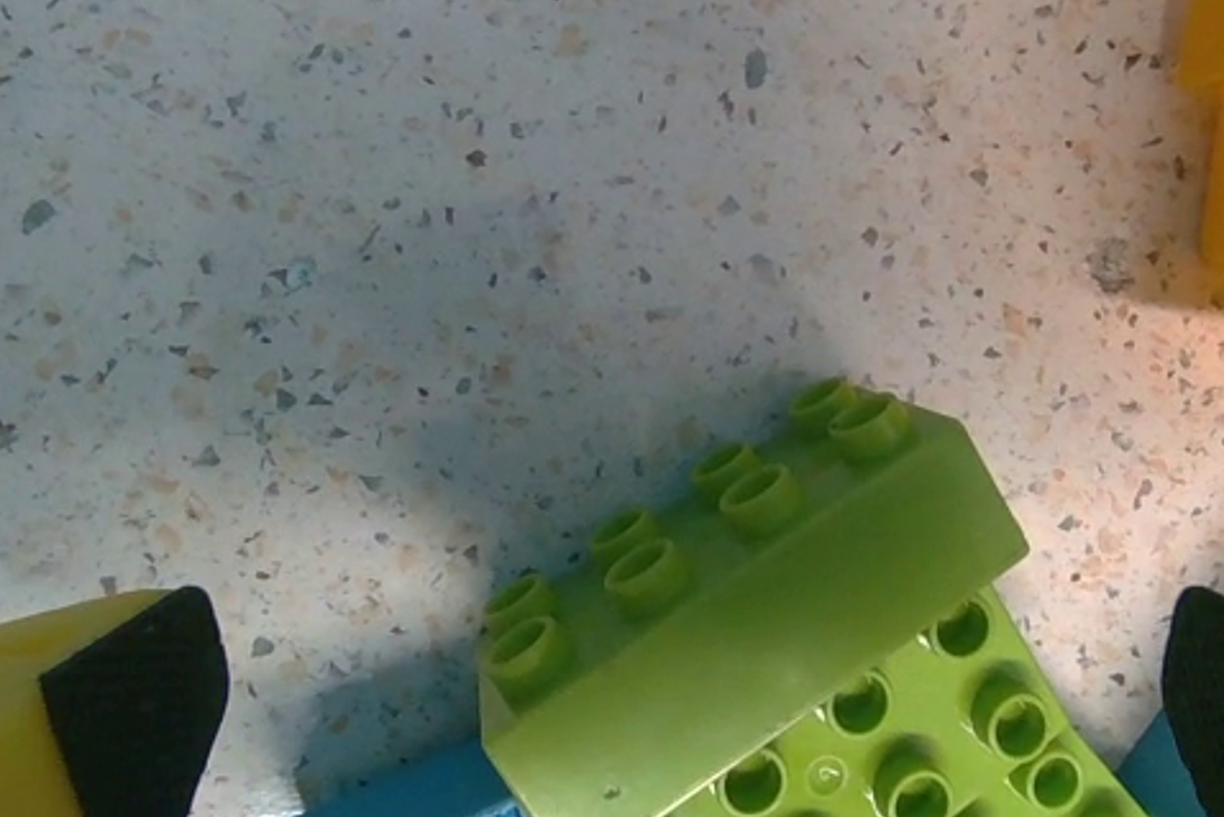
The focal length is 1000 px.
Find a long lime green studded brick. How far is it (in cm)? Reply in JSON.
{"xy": [779, 692], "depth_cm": 11.1}
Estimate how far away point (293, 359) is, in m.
0.129
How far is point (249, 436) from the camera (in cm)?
12.8
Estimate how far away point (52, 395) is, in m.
0.123
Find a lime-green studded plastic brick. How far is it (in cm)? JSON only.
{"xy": [718, 615], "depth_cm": 10.9}
